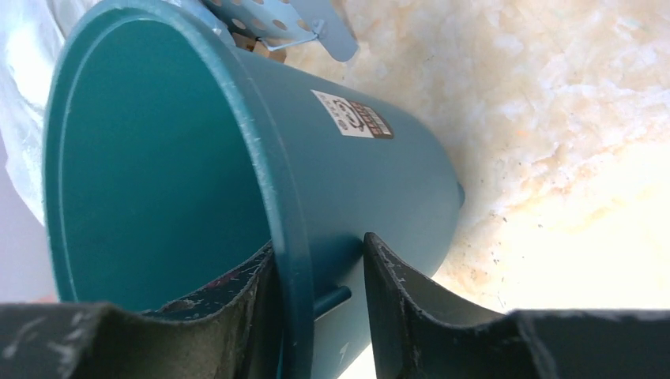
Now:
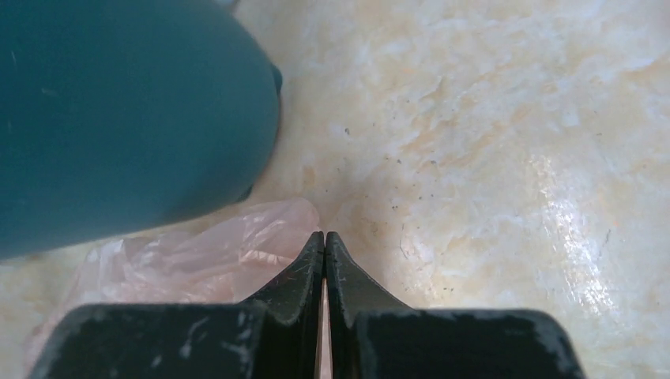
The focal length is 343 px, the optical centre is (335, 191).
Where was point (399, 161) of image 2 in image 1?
[504, 219]
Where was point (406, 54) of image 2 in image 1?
[522, 116]
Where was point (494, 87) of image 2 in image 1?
[619, 161]
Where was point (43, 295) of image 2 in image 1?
hidden
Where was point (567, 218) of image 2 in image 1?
out of view
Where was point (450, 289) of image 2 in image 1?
hidden
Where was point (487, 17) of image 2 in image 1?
[621, 85]
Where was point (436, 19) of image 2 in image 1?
[560, 83]
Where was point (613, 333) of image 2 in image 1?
out of view
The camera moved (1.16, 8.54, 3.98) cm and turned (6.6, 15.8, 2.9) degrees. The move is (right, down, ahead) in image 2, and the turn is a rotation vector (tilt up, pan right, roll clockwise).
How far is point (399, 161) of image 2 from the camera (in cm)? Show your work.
In image 1: (504, 219)
Lens distortion: small
Without the rotation = (504, 219) rotated by (-6.6, -15.8, -2.9) degrees = (402, 249)
Shift in y = 249 − 161 = 88 px
Pixels from centre = 249 − 191 = 58 px
Depth = (focal length × move down − pixels from centre × move ahead) ÷ shift = (343 × 8.54 − 58 × 3.98) ÷ 88 = (2929.22 − 230.84) ÷ 88 = 2698.38 ÷ 88 = 30.7 cm
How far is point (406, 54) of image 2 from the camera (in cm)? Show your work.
In image 1: (522, 116)
Lens distortion: small
Without the rotation = (522, 116) rotated by (-6.6, -15.8, -2.9) degrees = (408, 156)
Shift in y = 156 − 54 = 102 px
Pixels from centre = 156 − 191 = -35 px
Depth = (focal length × move down − pixels from centre × move ahead) ÷ shift = (343 × 8.54 − (-35) × 3.98) ÷ 102 = (2929.22 − (-139.3)) ÷ 102 = 3068.52 ÷ 102 = 30.1 cm
